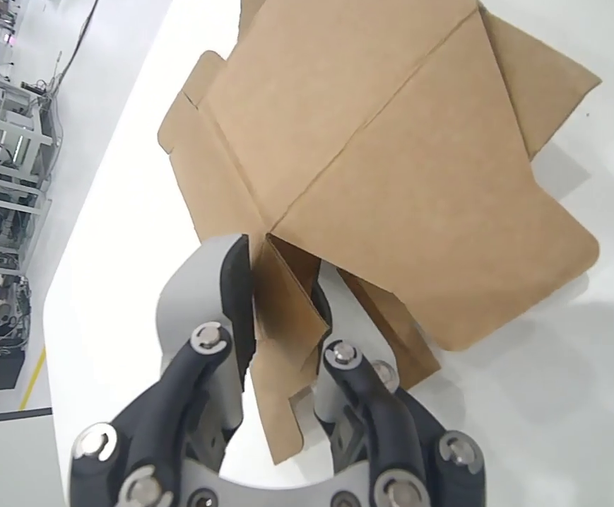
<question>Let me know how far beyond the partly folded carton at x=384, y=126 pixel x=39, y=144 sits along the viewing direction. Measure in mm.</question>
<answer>2814</answer>
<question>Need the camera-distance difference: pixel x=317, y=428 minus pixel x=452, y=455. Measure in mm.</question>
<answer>78</answer>
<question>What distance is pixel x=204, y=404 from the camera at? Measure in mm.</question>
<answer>76</answer>
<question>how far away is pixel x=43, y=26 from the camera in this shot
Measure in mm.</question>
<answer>4204</answer>
